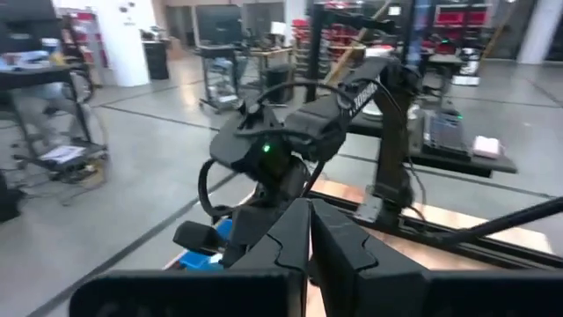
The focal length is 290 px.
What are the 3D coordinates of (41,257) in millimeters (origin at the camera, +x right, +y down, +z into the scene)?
(-1530, 608, 1782)

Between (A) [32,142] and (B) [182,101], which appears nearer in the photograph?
(A) [32,142]

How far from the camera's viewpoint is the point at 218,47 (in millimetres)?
4117

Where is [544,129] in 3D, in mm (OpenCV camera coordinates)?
(3239, -402, 3510)

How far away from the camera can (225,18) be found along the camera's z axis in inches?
163.99

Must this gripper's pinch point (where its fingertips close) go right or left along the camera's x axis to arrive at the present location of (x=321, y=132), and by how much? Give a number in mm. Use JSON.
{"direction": "right", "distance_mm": 36}

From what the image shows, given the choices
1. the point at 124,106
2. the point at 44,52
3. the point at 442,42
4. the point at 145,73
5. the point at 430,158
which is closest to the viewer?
the point at 430,158

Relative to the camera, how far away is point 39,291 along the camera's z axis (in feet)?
5.143

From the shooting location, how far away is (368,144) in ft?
10.359

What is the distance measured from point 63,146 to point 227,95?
2.521 m

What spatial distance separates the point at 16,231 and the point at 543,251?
9.376ft

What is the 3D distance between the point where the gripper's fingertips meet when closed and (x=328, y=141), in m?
0.250

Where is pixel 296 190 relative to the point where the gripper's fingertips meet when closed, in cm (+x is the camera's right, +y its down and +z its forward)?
(0.4, 1.6, 22.9)

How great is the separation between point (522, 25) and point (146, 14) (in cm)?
663.5

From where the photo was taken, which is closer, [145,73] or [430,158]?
[430,158]

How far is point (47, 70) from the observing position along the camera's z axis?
2262 mm

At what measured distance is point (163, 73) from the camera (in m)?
5.679

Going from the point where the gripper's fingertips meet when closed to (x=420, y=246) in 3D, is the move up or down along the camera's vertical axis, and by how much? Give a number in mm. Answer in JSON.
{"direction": "down", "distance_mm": 185}

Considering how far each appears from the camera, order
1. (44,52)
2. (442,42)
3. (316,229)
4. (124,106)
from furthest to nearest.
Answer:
(124,106) > (442,42) > (44,52) > (316,229)

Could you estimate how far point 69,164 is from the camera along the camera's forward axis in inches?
102.28

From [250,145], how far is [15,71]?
2.790 metres

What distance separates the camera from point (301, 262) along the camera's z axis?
0.202ft

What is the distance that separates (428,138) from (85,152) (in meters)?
2.968

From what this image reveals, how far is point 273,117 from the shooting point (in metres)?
0.322

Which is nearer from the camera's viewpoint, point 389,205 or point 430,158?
point 389,205

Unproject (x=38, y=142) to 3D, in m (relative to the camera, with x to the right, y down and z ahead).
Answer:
(-2.331, -0.181, 2.675)

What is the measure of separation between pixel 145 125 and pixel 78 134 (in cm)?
103.8
